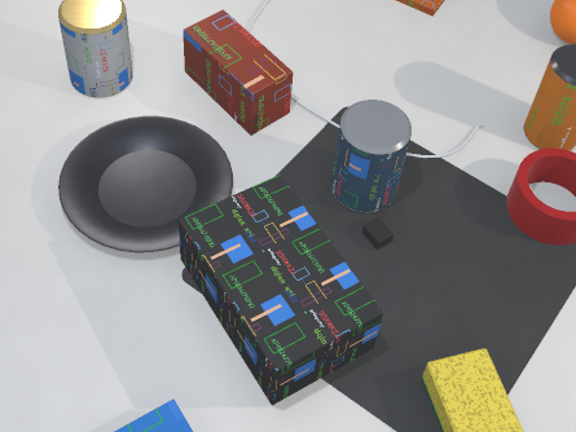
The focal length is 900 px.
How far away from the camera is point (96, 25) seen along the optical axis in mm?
975

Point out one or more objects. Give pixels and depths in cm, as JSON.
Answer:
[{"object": "box", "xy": [237, 71], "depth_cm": 100.0}]

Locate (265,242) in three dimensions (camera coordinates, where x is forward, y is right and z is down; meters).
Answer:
(0.868, -0.021, 0.025)

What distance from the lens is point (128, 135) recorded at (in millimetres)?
1015

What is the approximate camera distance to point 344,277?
850mm

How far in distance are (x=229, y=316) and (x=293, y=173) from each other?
22.0cm

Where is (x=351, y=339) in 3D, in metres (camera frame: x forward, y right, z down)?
(0.836, 0.059, 0.114)

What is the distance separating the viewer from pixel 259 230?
0.875m

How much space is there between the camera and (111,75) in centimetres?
103.3

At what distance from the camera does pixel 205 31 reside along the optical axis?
3.393ft

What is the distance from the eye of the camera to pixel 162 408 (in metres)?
0.818

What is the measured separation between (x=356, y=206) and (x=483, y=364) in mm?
224

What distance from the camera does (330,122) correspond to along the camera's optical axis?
3.460 ft
